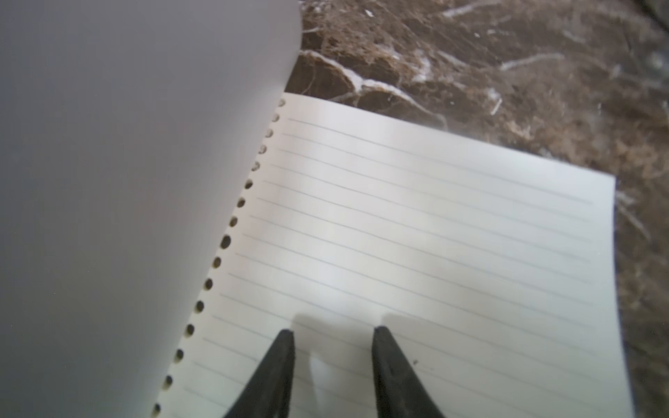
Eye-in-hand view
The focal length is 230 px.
Straight-line range from the fingertips to the small notebook: 6.4 cm.
